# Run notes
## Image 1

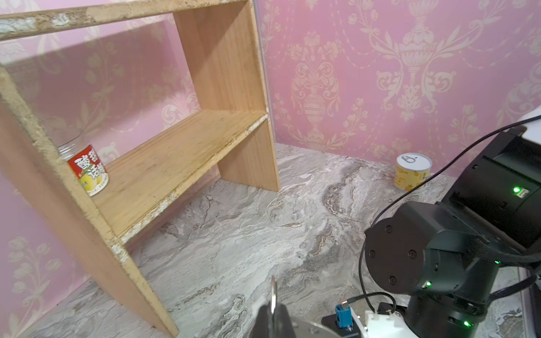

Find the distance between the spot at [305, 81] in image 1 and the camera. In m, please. 0.805 metres
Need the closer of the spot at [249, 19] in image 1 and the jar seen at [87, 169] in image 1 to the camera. the jar seen at [87, 169] in image 1
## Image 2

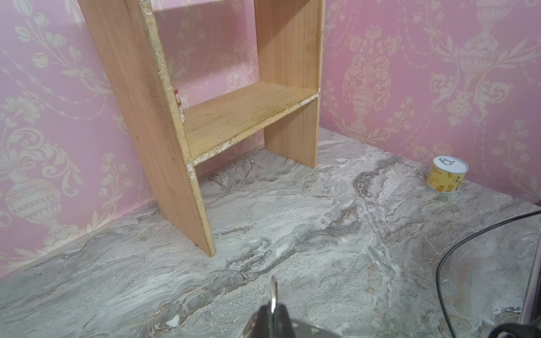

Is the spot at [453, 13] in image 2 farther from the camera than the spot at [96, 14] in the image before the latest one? yes
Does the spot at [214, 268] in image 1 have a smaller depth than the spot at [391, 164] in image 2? yes
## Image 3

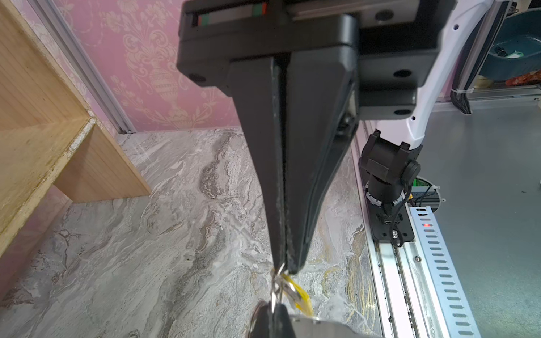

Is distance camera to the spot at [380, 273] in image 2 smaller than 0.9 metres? yes
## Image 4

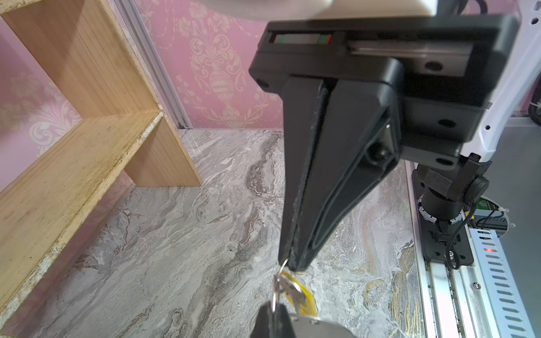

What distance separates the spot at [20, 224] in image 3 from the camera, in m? 0.307 metres
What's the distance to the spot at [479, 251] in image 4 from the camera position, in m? 0.397 metres
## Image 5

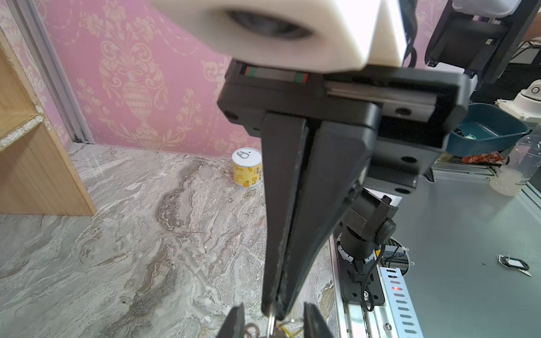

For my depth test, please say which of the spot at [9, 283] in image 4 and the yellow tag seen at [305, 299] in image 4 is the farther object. the spot at [9, 283] in image 4
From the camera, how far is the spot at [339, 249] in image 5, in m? 0.461 metres
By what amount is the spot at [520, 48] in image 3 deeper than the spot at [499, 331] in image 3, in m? 0.360 metres
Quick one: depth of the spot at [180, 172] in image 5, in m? 0.633 metres
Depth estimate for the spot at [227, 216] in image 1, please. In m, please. 0.623 metres
